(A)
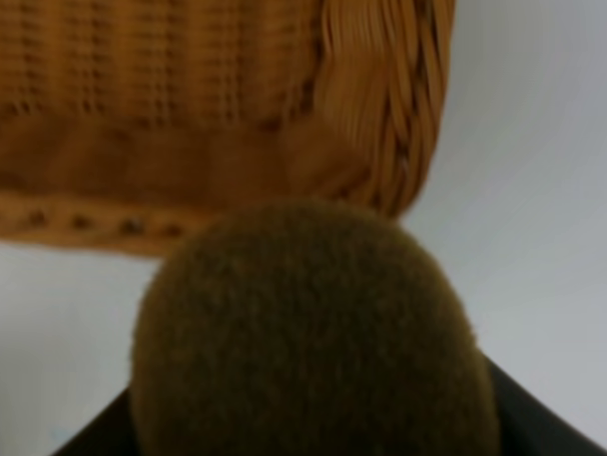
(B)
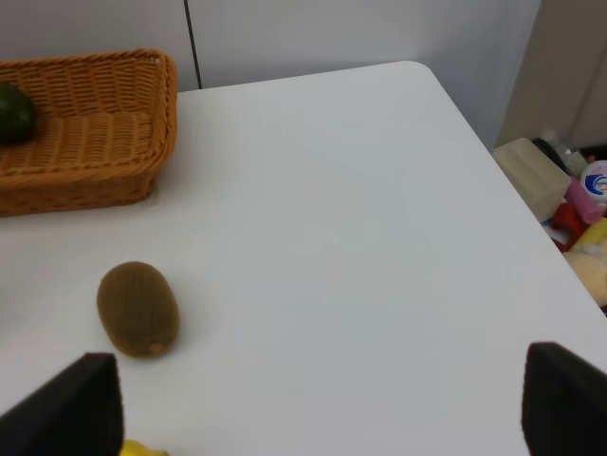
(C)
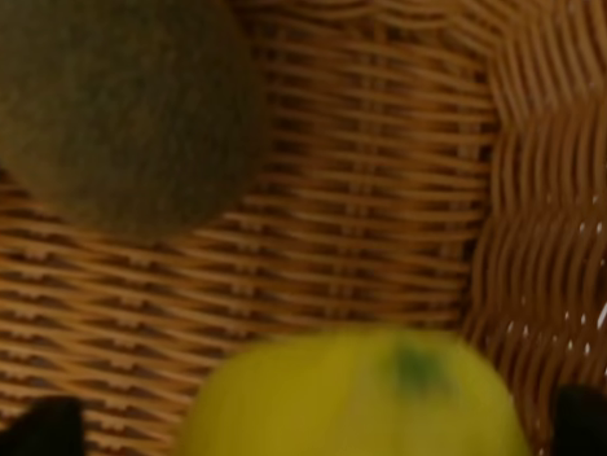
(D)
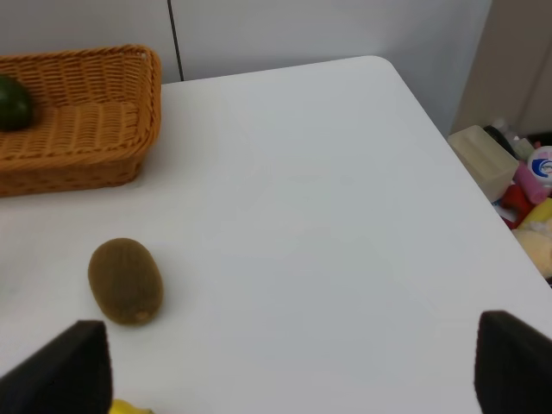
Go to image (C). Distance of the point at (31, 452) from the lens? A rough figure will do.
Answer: 110 millimeters
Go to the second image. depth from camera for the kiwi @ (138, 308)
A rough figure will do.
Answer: 394 millimeters
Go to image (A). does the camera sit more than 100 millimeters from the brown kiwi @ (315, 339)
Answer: nope
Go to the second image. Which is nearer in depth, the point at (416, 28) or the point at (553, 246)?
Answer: the point at (553, 246)
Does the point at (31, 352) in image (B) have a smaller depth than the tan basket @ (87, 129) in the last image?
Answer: yep
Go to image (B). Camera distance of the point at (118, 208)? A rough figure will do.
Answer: 514 millimeters
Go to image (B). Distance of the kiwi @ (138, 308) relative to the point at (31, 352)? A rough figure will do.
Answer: 94 millimeters
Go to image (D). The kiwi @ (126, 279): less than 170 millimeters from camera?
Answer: nope
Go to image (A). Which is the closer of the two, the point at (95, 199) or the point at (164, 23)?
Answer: the point at (95, 199)
